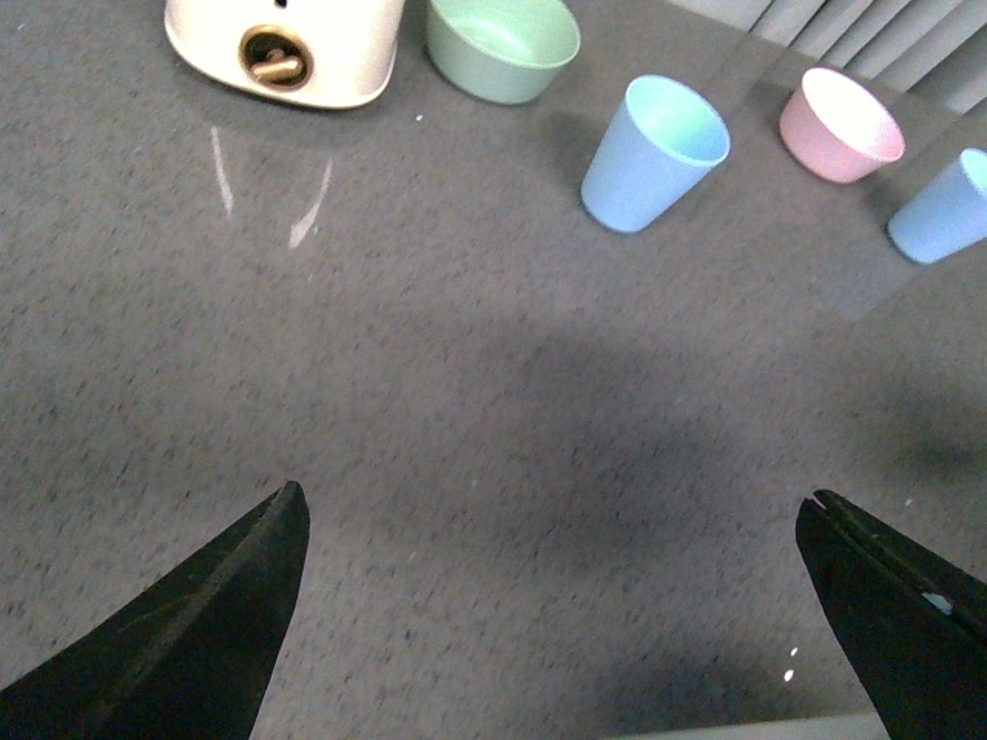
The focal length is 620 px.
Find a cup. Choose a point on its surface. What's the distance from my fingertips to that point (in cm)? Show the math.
Where the fingertips would meet: pixel (546, 508), depth ≈ 10.2 cm
Cup: pixel (941, 207), depth ≈ 52.3 cm
Forward = object depth - fingertip depth = 52.3 - 10.2 = 42.1 cm
Right of the fingertips ≈ 37.6 cm
Down from the fingertips ≈ -16.9 cm
Straight-line distance = √(forward² + right² + down²) = √(42.1² + 37.6² + (-16.9)²) = 58.9 cm
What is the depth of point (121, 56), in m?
0.354
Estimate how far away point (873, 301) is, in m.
0.502
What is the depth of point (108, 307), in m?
0.286
